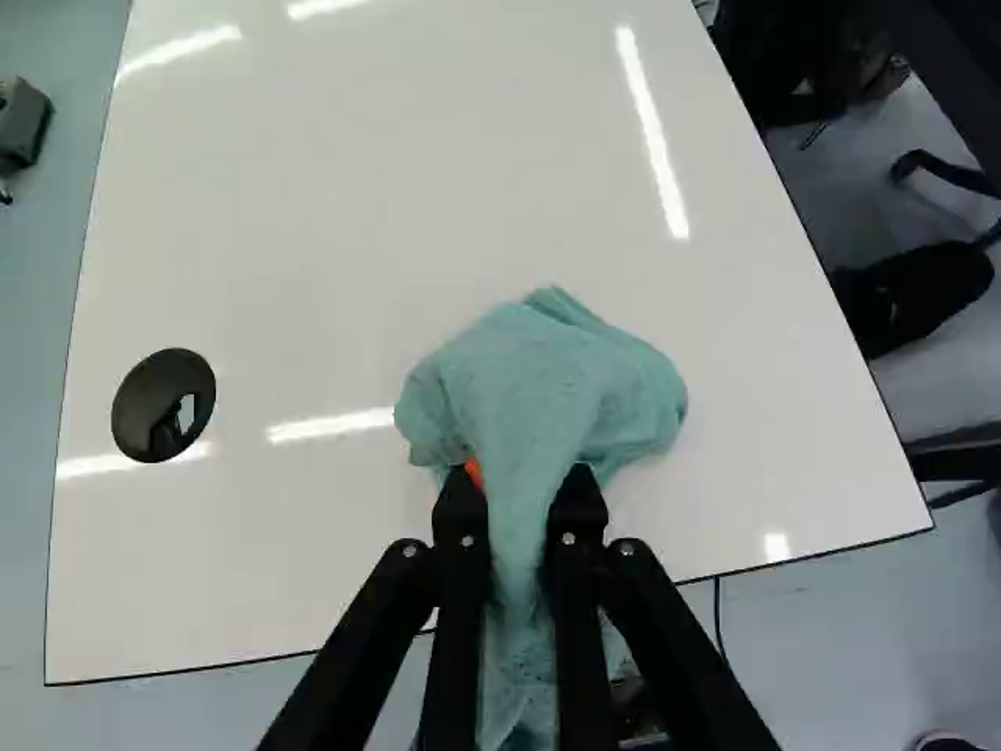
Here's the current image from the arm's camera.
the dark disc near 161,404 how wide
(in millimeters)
87mm
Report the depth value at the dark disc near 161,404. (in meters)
0.275m
